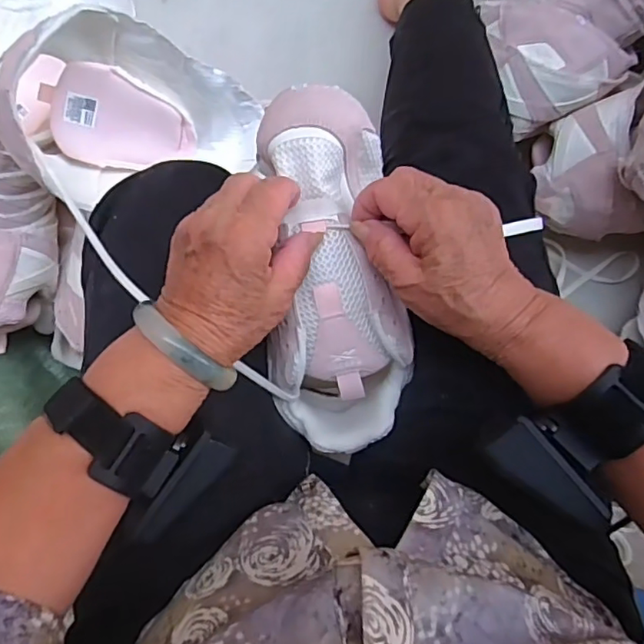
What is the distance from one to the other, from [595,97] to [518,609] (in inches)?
20.04

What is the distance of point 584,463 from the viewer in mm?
298

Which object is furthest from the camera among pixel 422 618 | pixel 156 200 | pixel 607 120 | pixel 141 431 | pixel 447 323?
pixel 607 120

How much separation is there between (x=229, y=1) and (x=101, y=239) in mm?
428

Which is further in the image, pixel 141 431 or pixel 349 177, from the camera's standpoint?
pixel 349 177

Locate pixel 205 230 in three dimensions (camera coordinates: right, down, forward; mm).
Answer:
(-60, -47, 281)

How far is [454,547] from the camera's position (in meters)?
0.303

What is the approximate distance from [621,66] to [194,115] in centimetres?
42.7

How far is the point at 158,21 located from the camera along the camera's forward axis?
2.130 feet

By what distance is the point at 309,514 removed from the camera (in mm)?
327

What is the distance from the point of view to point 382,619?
21.9 cm

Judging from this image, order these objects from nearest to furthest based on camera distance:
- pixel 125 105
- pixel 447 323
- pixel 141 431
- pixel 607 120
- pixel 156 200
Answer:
pixel 141 431
pixel 447 323
pixel 156 200
pixel 125 105
pixel 607 120

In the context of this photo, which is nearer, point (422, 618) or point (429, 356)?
point (422, 618)

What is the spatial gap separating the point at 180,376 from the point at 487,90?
14.89 inches

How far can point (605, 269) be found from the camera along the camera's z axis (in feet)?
2.325

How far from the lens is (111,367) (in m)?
0.281

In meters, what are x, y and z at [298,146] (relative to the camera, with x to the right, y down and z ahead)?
(-0.015, -0.107, 0.331)

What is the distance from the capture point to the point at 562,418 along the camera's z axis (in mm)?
299

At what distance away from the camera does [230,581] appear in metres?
0.304

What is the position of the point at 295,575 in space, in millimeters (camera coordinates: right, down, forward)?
(-14, 130, 297)

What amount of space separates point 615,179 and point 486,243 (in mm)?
337

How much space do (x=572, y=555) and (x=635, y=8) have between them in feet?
1.677

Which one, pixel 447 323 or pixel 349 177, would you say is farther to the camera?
pixel 349 177
